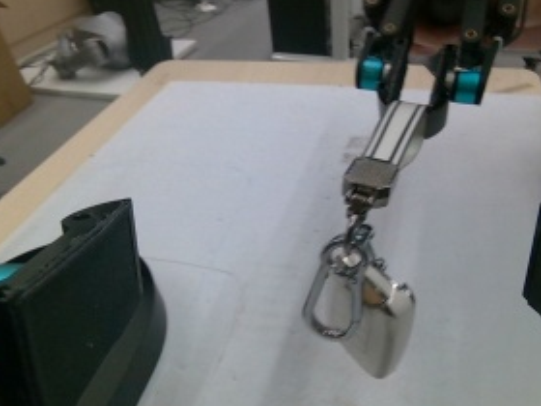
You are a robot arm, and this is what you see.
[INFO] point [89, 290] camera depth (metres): 0.07
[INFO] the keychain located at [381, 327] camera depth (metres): 0.15
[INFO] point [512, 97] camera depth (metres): 0.48
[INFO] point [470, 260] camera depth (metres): 0.32
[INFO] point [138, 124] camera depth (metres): 0.53
